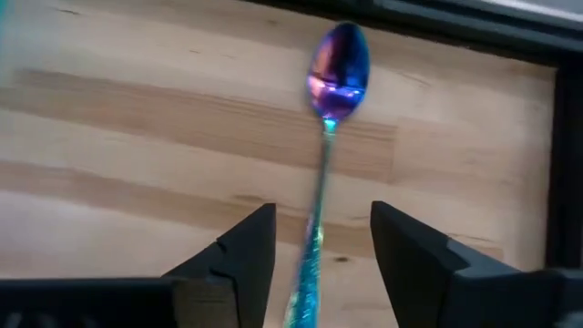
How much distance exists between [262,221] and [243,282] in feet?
0.081

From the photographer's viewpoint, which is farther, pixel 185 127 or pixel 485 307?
pixel 185 127

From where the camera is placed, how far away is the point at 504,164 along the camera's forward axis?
0.619 ft

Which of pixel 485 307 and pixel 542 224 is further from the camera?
pixel 542 224

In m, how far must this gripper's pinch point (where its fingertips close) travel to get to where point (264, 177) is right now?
0.076

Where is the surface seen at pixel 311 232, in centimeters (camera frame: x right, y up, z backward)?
(0.9, -4.1, -17.6)

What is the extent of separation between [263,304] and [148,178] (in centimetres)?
12.4

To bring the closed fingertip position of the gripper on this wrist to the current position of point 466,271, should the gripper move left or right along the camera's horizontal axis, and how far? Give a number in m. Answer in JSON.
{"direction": "right", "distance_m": 0.023}

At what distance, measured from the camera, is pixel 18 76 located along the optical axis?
0.581 ft

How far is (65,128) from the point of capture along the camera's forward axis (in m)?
0.175

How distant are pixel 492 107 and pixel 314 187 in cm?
13.0

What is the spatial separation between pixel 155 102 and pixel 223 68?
0.047 meters

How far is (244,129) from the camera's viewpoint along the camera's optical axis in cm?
18.2

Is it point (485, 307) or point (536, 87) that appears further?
point (536, 87)

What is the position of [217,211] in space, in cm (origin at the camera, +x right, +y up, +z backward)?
(-4.7, -2.8, -17.4)

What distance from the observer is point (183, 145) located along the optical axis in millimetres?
178

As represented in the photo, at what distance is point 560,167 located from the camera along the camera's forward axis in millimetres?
188

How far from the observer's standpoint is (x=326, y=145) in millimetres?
183

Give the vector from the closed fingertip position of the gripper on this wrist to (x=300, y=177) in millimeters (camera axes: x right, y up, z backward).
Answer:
(-8, 11, -71)

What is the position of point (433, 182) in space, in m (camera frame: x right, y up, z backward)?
(0.085, -0.012, -0.184)

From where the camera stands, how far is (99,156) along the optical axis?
6.84 inches

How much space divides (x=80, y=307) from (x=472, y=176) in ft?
0.672

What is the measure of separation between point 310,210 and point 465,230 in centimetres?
9.7

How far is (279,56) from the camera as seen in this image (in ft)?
0.622

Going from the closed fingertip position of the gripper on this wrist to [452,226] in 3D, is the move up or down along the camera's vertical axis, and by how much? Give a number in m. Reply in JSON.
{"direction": "down", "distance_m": 0.020}
